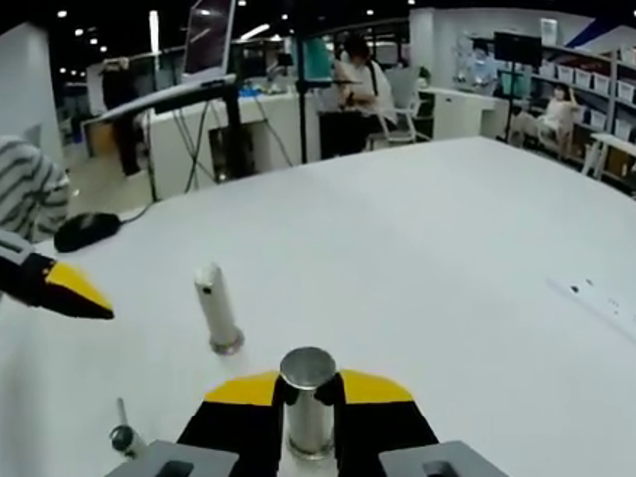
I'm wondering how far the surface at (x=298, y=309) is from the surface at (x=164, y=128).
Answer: Close to 1.84 meters.
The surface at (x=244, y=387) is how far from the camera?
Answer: 0.09 meters from the camera.
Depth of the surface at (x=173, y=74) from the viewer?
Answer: I'd say 3.97 meters.
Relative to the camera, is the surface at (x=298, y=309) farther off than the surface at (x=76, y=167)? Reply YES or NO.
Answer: NO
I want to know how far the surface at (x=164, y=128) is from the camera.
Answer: The depth is 1.65 meters.
